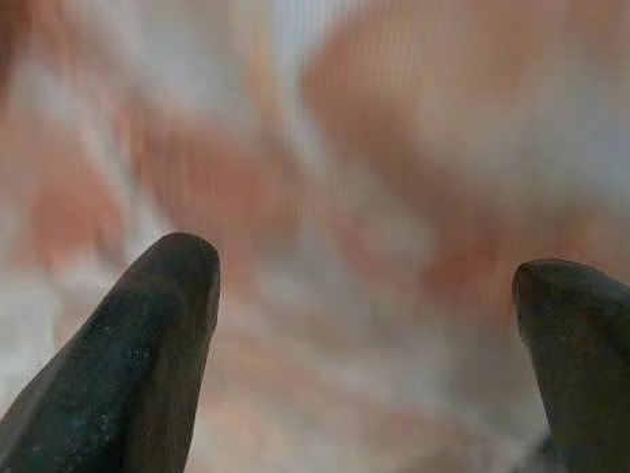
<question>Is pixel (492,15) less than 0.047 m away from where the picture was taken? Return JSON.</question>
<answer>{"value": false}</answer>
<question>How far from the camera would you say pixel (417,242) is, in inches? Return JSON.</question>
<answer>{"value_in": 5.9}</answer>
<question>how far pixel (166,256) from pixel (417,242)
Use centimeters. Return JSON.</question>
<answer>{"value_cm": 7.6}</answer>
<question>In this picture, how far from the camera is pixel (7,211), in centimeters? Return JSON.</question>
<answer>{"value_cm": 16.9}</answer>
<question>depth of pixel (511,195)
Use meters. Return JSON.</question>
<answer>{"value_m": 0.132}</answer>
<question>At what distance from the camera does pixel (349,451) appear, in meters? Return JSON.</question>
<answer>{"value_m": 0.272}</answer>
